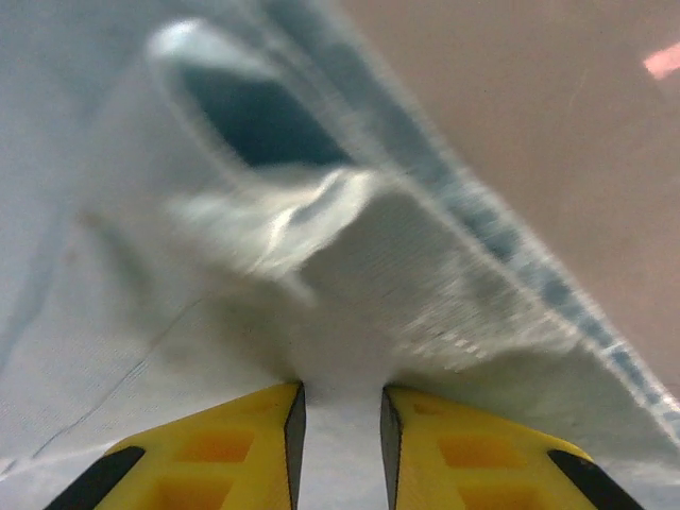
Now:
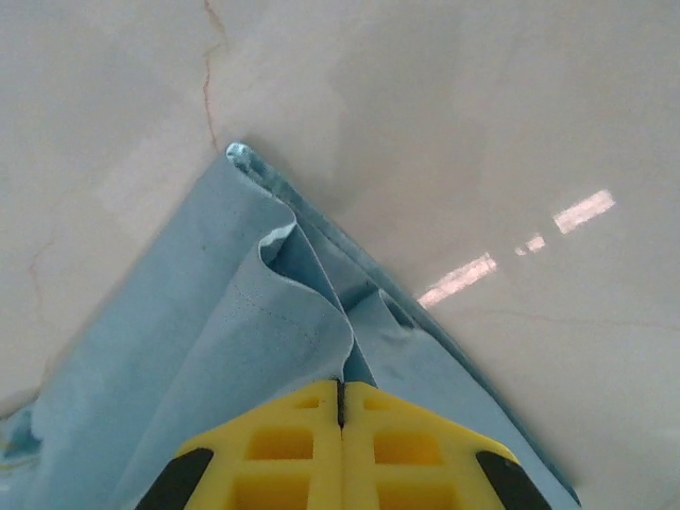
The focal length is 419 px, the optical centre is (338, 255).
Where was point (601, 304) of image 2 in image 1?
out of view
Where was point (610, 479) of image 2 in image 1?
out of view
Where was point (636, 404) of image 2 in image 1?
out of view
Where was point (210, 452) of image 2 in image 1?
on the gripper
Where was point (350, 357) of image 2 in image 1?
moved
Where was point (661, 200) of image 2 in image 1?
out of view
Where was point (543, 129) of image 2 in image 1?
out of view
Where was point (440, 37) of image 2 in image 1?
out of view
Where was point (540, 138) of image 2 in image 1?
out of view
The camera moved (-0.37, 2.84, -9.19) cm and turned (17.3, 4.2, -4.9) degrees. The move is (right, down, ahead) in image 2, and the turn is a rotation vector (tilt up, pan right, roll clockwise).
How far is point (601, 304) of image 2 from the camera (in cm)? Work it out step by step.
In image 1: out of view, so can't triangulate
Depth ~ 15.0 cm
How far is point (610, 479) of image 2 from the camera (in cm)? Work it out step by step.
In image 1: out of view, so can't triangulate
Depth ~ 18.5 cm
